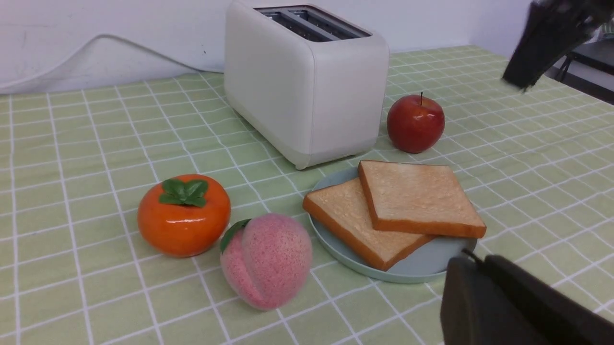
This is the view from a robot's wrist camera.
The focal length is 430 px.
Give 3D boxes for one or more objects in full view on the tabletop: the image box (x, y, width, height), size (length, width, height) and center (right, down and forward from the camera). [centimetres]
1. pink peach: [221, 213, 91, 97], [7.4, 5.4, 7.3], [-3.5, 8.3, 36.4] cm

